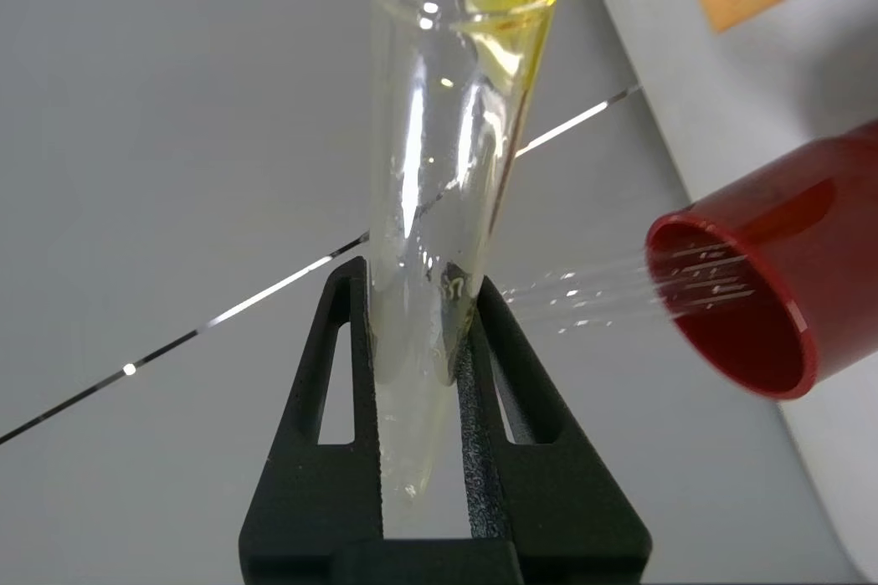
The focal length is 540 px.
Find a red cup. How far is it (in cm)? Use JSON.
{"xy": [809, 216], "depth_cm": 18.1}
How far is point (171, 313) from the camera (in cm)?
35.5
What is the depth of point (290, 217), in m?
0.347
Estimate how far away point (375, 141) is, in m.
0.342
